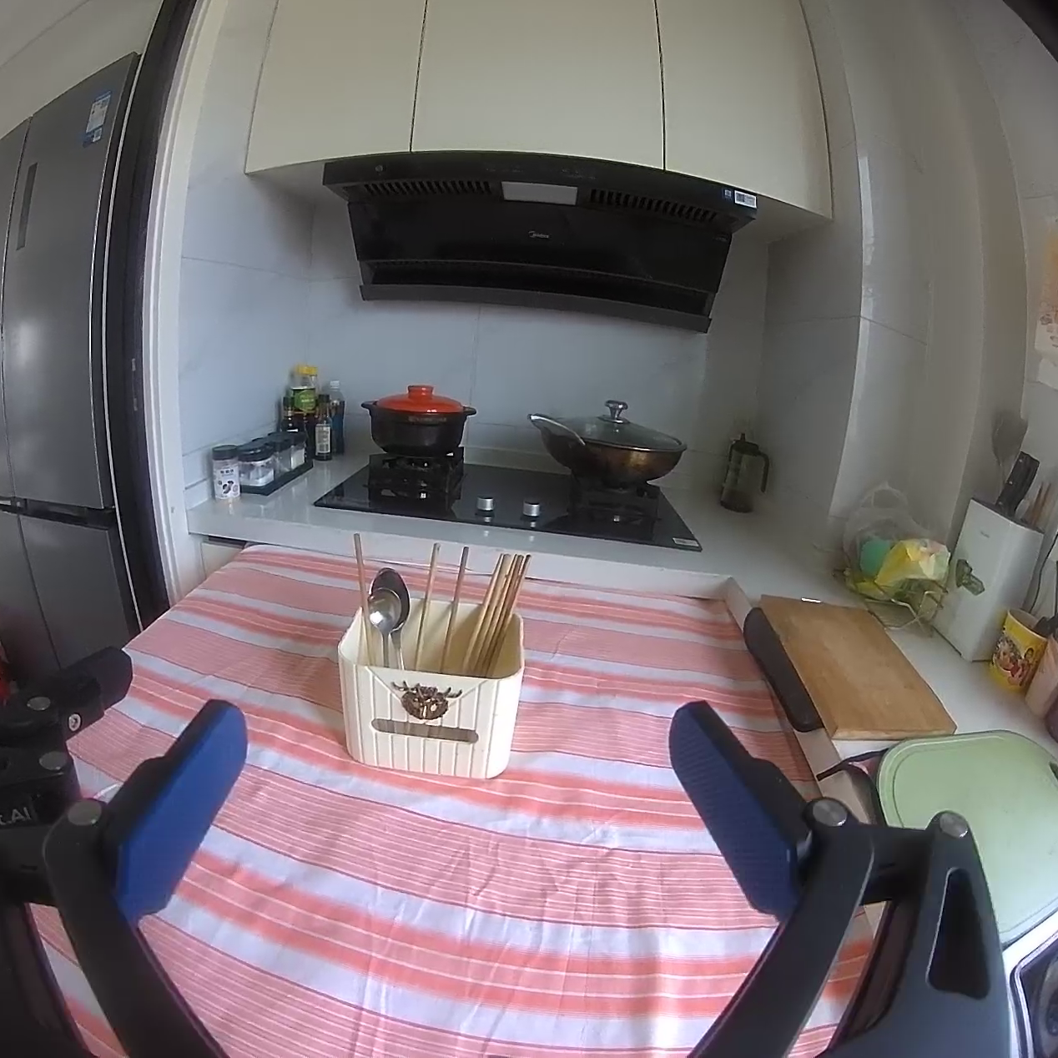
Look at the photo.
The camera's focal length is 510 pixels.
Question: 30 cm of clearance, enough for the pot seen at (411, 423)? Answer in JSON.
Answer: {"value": true}

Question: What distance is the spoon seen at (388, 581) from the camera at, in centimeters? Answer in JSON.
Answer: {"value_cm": 52.1}

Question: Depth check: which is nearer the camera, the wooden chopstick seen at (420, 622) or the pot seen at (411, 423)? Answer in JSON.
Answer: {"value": "wooden chopstick"}

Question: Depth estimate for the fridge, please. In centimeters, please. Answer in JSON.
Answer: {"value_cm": 82.0}

